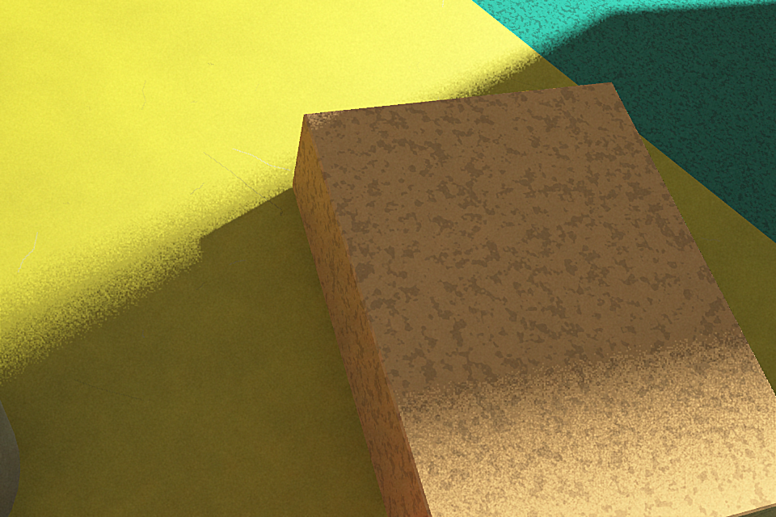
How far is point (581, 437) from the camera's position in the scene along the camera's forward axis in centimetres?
28.6

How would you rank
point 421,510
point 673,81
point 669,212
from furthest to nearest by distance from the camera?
point 673,81 → point 669,212 → point 421,510

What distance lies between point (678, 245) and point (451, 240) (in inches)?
3.34

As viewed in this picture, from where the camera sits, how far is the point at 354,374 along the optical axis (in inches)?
12.64

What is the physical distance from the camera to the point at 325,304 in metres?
0.346

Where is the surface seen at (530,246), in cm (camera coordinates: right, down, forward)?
(4.9, -0.4, 32.1)

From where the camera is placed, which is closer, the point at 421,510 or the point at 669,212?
the point at 421,510

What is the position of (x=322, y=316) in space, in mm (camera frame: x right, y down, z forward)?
(-24, 21, 343)

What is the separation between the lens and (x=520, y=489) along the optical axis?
27.3 cm

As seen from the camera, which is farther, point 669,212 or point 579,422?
point 669,212

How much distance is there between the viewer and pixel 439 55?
0.426 m

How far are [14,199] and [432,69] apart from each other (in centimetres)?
18.8

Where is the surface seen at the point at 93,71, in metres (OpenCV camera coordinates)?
(-0.122, -0.078, 0.384)

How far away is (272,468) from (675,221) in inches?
6.65

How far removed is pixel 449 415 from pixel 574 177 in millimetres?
110

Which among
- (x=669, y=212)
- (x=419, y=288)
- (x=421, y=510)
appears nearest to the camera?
(x=421, y=510)

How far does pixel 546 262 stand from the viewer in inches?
12.54

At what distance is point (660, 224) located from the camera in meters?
0.337

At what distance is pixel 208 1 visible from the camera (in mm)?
418

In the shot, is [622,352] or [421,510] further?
[622,352]

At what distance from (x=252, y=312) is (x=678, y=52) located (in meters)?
0.258

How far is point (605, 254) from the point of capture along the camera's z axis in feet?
1.067

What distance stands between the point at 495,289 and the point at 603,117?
0.096 meters
